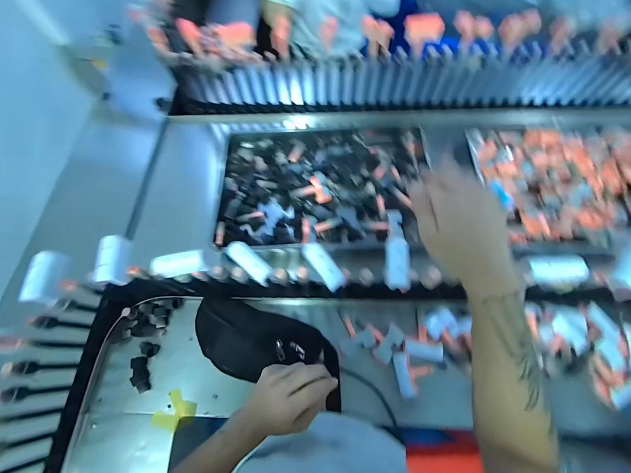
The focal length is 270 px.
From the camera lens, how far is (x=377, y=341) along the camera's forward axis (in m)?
0.59

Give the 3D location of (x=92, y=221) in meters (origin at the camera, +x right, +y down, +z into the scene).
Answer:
(-0.760, -0.051, 0.936)

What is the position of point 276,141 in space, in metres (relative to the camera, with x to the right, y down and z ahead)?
(-0.116, -0.284, 0.817)

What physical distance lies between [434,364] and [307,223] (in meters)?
0.43

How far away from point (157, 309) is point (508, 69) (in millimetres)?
1099

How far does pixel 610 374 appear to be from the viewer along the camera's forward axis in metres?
0.55

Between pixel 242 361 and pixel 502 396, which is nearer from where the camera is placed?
pixel 502 396

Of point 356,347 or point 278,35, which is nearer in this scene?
point 356,347

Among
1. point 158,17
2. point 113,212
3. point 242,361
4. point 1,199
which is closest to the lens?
point 242,361

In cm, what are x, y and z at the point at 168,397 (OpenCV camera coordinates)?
(-31.3, 34.4, 58.4)

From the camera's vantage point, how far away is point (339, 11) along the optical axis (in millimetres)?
993

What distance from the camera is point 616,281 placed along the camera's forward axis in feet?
1.35

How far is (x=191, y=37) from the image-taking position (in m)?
0.70

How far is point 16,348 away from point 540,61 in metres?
1.29

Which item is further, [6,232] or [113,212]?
[113,212]

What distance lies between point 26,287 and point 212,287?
1.000 feet

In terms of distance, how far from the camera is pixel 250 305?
2.116 ft

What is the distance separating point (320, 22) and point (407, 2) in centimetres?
45.3

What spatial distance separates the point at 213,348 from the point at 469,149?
0.81m

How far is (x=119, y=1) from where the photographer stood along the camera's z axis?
3.286 feet

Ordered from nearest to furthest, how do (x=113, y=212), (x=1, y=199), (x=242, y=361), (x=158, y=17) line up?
(x=242, y=361) → (x=1, y=199) → (x=158, y=17) → (x=113, y=212)

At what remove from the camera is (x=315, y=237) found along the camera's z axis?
2.315 feet

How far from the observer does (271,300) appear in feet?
2.19
